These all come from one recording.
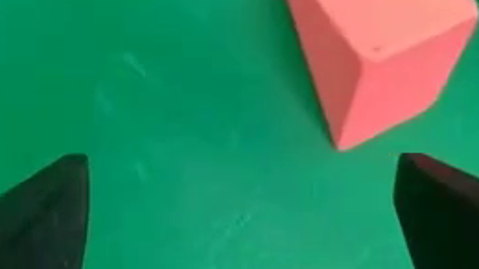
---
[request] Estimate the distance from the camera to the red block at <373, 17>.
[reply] 12.8 centimeters
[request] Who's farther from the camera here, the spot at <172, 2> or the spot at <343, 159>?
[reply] The spot at <343, 159>
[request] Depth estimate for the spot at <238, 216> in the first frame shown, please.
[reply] 15.1 centimeters
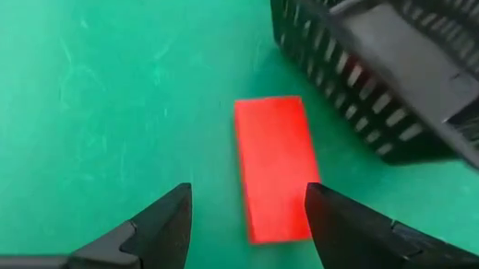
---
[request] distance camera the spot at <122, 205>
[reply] 12.3 centimeters
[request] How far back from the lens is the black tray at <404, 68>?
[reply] 16.1 centimeters
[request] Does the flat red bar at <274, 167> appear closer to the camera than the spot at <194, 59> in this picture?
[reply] Yes
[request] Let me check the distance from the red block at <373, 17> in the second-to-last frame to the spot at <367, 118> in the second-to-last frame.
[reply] 2.6 centimeters
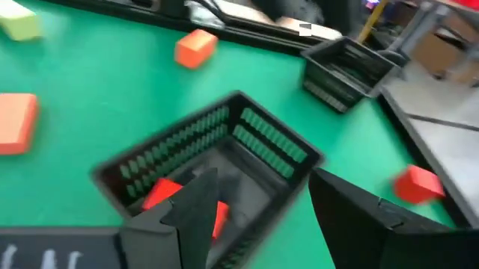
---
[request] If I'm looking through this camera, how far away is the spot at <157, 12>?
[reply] 38.9 centimeters
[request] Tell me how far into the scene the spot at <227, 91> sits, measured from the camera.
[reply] 32.9 centimeters
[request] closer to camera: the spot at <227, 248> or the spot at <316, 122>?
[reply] The spot at <227, 248>
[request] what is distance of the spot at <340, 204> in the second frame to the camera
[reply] 8.6 centimeters
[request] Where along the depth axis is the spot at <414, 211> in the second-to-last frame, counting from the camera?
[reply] 13.2 centimeters
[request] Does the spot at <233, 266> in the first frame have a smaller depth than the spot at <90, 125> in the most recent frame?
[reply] Yes
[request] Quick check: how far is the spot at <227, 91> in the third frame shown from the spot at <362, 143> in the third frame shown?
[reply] 19.8 centimeters
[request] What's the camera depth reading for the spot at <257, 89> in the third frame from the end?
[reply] 14.5 centimeters
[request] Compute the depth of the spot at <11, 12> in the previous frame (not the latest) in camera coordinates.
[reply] 16.1 centimeters
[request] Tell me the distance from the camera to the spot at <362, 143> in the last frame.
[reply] 32.9 centimeters
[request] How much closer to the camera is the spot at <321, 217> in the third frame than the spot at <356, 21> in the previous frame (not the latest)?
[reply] 8.1 centimeters
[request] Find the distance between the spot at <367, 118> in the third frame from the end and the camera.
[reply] 14.4 centimeters
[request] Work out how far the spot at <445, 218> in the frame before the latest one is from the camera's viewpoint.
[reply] 13.2 centimeters
